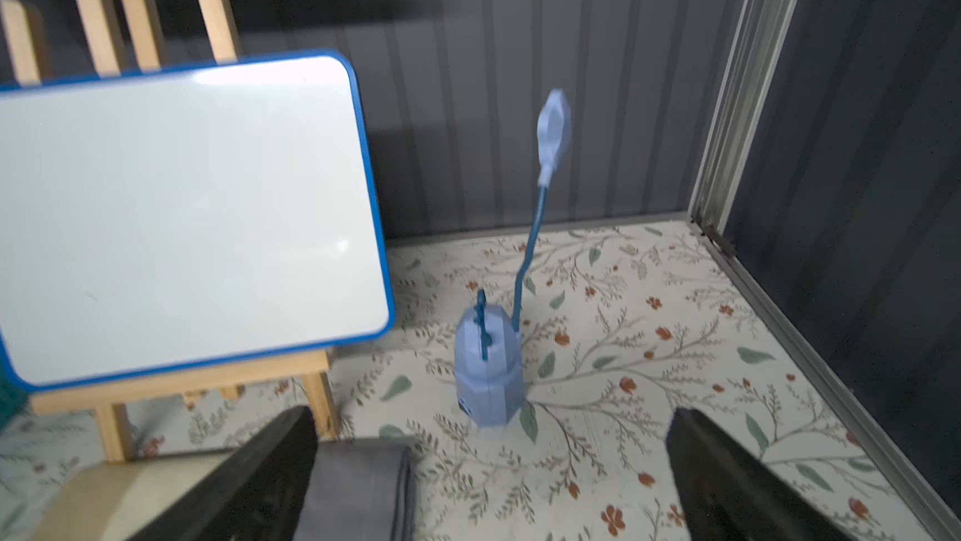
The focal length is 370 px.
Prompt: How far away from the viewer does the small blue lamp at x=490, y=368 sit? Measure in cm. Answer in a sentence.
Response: The camera sees the small blue lamp at x=490, y=368 at a depth of 29.2 cm.

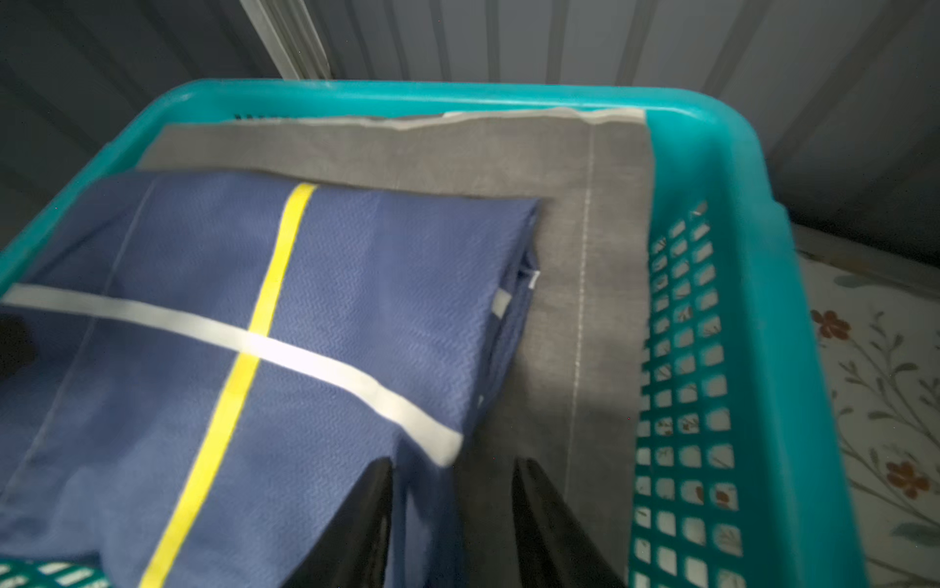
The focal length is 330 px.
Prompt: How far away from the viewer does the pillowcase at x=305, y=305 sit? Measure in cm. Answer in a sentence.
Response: The camera sees the pillowcase at x=305, y=305 at a depth of 11.7 cm.

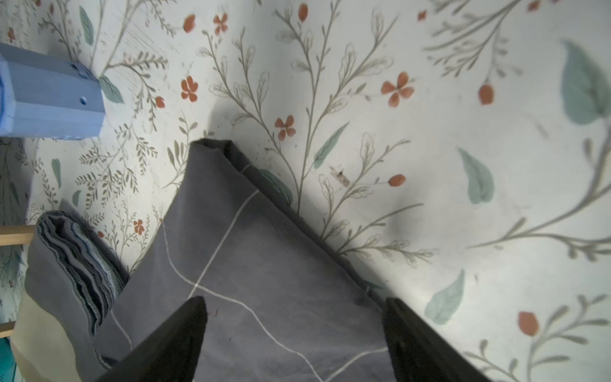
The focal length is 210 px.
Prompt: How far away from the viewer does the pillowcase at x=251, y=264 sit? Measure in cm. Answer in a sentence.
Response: The camera sees the pillowcase at x=251, y=264 at a depth of 13.0 cm.

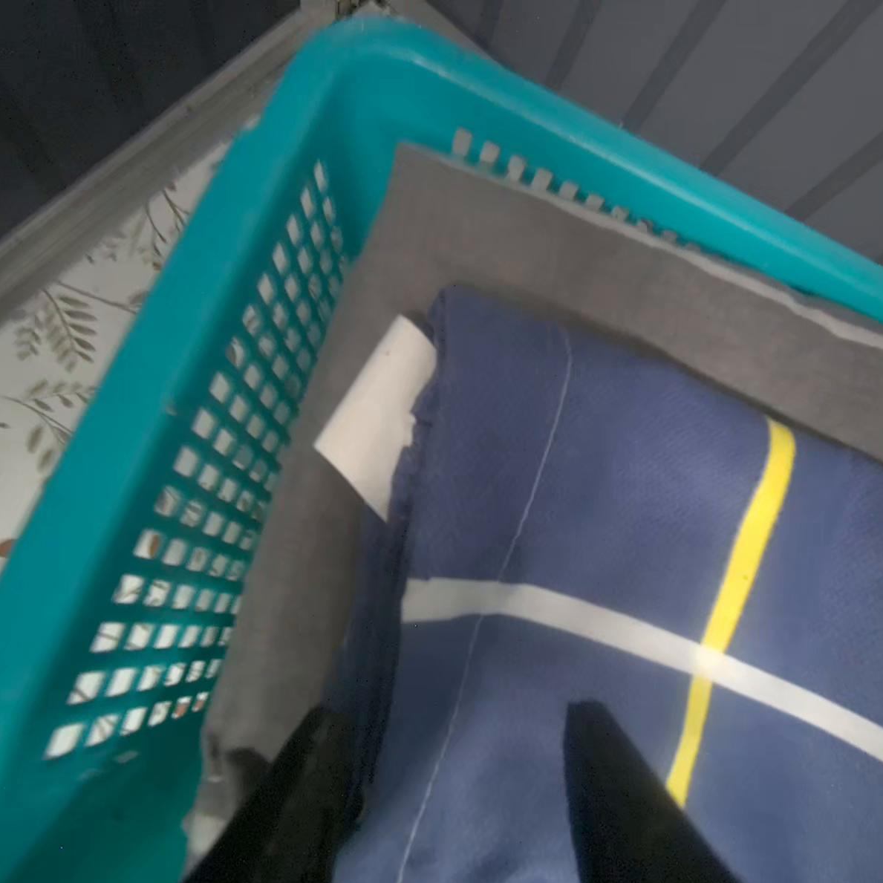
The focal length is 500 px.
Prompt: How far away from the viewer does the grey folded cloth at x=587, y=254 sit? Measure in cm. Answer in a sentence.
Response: The camera sees the grey folded cloth at x=587, y=254 at a depth of 15.2 cm.

